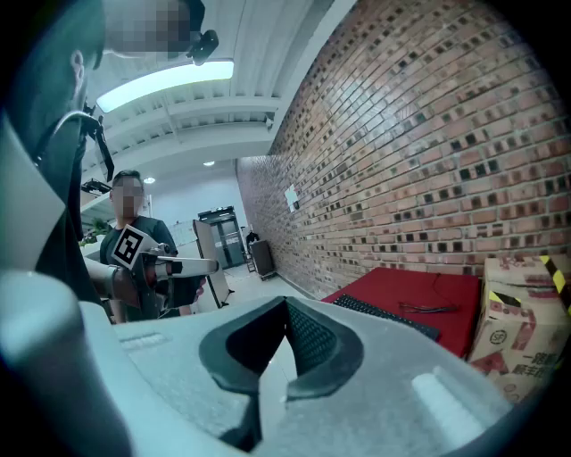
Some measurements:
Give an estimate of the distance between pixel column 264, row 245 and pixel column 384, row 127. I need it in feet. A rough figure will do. 11
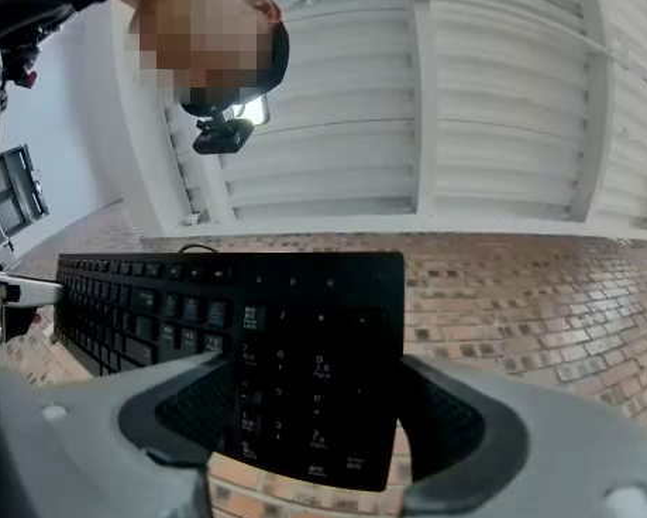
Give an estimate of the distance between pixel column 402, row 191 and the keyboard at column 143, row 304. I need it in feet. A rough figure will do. 5
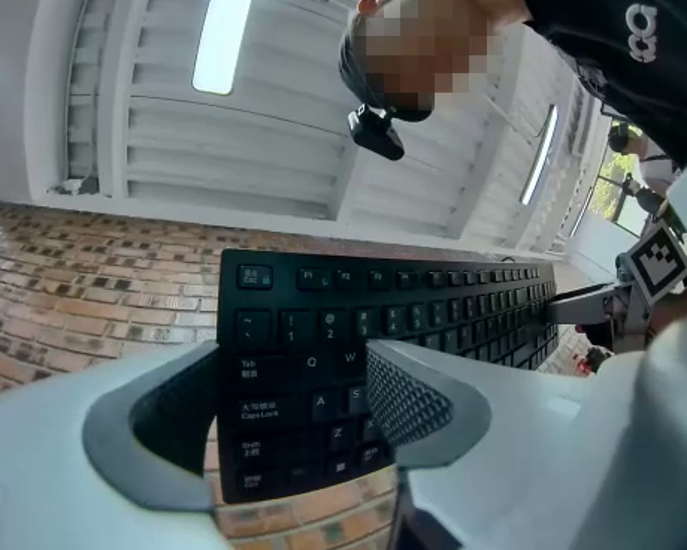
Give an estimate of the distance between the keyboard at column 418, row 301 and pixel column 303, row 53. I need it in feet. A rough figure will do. 5
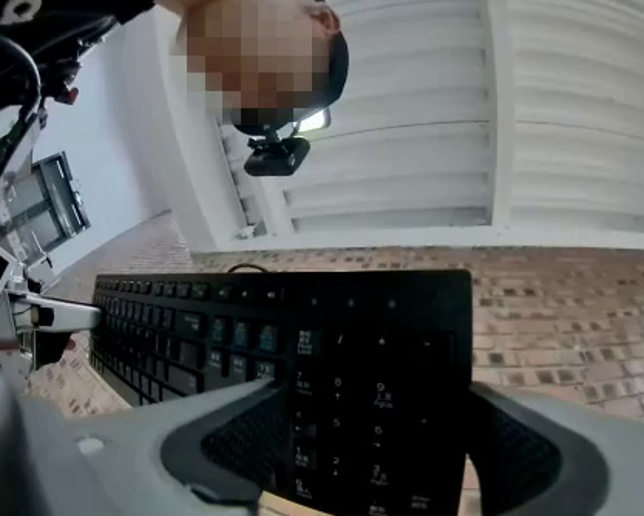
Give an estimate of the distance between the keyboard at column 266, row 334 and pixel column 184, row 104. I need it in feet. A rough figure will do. 7
